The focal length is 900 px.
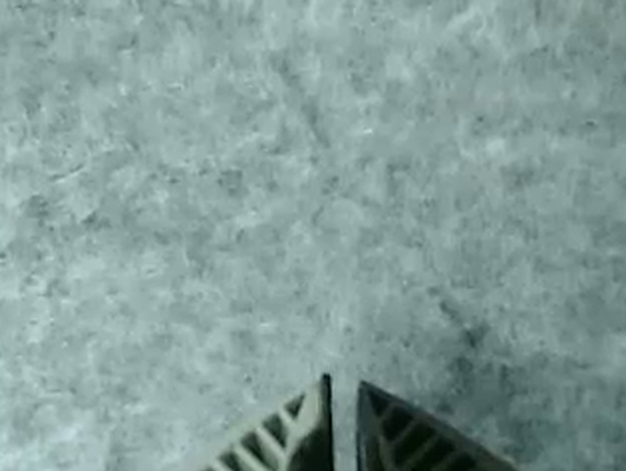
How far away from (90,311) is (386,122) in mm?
62

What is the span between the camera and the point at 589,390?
0.144 m

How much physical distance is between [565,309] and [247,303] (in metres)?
0.055

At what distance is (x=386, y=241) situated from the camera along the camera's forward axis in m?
0.158

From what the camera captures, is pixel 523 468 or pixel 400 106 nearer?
pixel 523 468

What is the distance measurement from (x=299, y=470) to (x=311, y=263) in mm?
56

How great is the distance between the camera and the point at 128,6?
0.182 m

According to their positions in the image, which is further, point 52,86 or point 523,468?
point 52,86

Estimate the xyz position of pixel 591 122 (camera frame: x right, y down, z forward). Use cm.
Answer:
(5.0, -2.1, 15.9)

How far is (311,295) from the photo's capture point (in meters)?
0.157

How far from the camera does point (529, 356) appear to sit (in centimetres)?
14.8

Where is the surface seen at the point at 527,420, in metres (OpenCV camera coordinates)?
(0.035, 0.031, 0.145)

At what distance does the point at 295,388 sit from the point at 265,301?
0.017 meters

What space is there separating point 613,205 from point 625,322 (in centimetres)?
2.1

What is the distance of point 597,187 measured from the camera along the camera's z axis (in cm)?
15.5

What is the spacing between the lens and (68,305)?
0.537 ft

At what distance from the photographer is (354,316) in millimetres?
155

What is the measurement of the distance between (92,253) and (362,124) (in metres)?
0.053

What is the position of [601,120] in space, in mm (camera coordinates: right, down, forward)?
(52, -21, 159)

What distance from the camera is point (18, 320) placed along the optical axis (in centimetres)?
16.4
